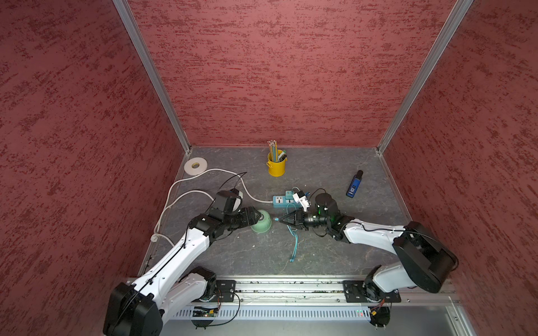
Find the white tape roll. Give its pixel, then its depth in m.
(192, 168), 1.125 m
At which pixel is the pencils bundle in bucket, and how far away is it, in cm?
(273, 158), 104.2 cm
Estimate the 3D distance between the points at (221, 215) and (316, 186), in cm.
58.5
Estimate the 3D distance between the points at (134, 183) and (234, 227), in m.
0.455
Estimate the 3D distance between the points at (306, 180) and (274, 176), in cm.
17.4
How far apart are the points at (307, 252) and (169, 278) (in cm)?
55.8
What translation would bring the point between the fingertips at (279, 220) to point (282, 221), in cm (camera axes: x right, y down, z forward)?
1.1, 0.0, -1.0
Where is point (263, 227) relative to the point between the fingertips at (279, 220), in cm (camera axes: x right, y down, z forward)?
-6.5, 3.4, 1.9
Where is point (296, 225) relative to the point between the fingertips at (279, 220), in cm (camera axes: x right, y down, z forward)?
5.6, -0.4, -7.7
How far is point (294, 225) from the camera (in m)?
0.748
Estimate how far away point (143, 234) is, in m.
0.863
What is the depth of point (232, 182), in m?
1.070
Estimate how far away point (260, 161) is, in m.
1.169
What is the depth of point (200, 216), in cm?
59.3
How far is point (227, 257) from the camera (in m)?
0.834
